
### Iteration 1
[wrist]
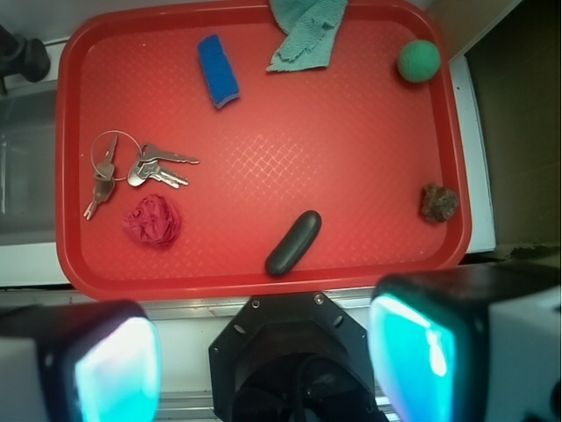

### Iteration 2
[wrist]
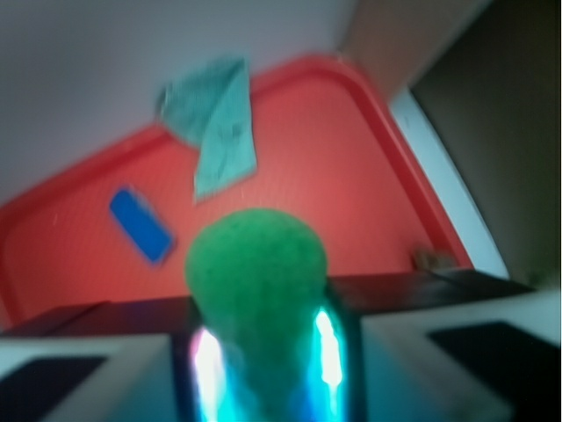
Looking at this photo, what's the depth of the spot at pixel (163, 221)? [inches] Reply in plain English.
Estimated at 11.6in.
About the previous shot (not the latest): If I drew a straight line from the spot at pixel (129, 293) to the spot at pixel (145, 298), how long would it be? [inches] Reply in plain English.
Around 0.7in.
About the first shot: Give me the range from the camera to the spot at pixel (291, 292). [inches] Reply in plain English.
Somewhere near 11.8in.
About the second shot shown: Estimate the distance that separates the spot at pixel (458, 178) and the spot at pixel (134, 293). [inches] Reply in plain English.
About 14.3in.
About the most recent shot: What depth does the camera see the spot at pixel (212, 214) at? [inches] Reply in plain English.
Somewhere near 11.7in.
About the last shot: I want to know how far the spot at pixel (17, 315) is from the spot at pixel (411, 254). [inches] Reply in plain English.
It's about 16.8in.
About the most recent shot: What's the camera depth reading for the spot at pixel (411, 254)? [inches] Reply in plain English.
I'd say 11.6in.
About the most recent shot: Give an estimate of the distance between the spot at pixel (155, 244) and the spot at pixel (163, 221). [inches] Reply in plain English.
approx 1.0in
